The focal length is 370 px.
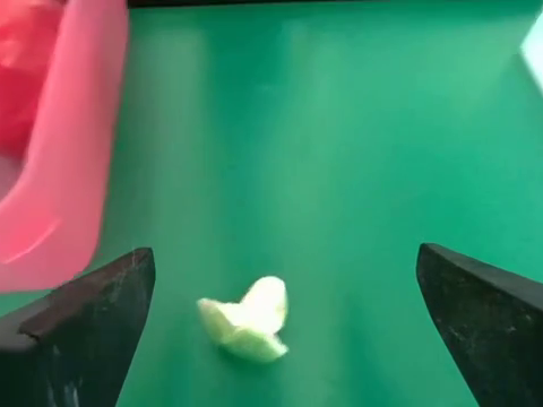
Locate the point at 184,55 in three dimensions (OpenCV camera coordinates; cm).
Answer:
(-4.9, -8.4, 20.6)

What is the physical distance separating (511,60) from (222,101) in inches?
6.54

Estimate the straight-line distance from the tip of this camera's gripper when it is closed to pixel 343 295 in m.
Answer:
0.051

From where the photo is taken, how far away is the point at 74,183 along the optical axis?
12.7 centimetres

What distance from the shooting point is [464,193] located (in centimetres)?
17.6

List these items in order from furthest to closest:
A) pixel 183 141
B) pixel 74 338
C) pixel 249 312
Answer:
1. pixel 183 141
2. pixel 249 312
3. pixel 74 338

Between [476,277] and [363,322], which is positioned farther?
[363,322]

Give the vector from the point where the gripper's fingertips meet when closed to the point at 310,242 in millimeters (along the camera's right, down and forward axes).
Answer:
(14, -2, 51)

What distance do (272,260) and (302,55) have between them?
123 millimetres

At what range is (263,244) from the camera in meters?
0.158

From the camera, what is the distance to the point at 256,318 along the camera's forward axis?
0.432 feet

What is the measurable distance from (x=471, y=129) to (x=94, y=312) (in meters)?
0.194

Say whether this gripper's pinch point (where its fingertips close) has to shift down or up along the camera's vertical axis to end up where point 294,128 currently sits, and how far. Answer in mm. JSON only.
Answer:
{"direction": "up", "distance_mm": 57}

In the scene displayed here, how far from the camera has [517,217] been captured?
172 millimetres

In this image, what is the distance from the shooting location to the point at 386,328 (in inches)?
5.72

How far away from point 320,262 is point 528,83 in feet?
0.526

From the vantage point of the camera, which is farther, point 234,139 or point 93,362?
point 234,139

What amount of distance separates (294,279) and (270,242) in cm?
1.9

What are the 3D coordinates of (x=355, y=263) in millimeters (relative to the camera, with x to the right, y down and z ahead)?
(35, 25, 157)

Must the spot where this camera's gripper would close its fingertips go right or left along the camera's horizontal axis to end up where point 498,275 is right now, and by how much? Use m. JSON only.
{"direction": "right", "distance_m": 0.048}

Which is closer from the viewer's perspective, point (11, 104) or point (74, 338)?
point (74, 338)

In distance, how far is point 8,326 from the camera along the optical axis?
0.059 metres

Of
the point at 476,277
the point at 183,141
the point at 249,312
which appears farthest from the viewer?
the point at 183,141

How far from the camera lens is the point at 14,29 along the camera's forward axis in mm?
136

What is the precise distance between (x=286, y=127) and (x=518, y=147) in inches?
4.53

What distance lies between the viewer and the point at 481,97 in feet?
0.672

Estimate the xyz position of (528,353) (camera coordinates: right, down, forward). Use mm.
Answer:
(49, 28, 73)
